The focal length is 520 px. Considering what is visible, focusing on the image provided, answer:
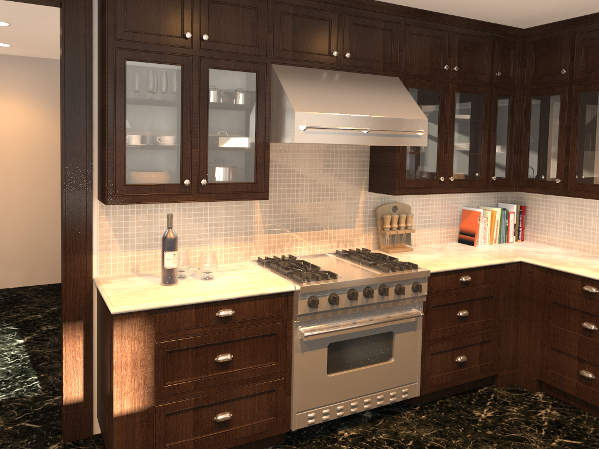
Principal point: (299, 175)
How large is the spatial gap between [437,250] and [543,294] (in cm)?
75

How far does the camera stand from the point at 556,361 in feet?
11.2

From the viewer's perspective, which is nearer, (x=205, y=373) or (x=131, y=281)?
(x=205, y=373)

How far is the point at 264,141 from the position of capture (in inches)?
118

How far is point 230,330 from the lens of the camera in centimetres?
262

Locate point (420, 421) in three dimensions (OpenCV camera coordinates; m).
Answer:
(0.74, 1.50, 3.14)

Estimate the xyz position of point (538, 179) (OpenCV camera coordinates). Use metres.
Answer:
(1.79, 0.03, 3.88)

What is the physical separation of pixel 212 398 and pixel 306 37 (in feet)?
6.78

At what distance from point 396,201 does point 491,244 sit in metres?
0.90

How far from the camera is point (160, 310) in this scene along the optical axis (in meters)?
2.45

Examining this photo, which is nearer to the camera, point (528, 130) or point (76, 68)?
point (76, 68)

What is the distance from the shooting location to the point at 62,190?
277cm

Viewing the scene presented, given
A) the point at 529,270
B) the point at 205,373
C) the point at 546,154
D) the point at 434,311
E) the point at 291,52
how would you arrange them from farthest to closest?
the point at 546,154 → the point at 529,270 → the point at 434,311 → the point at 291,52 → the point at 205,373

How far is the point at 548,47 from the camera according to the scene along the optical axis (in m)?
3.80

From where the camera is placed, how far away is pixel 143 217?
298cm

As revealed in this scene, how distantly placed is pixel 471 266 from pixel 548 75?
5.09 feet

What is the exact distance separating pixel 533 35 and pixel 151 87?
2.88 meters

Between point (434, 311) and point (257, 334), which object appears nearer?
point (257, 334)

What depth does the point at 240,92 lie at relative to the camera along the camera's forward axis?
114 inches

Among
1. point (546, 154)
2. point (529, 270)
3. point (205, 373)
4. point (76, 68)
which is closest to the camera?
point (205, 373)

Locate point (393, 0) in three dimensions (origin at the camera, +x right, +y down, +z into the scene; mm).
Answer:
(600, -1111, 3279)

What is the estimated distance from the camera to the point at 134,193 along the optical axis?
104 inches

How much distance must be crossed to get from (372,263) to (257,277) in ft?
2.50
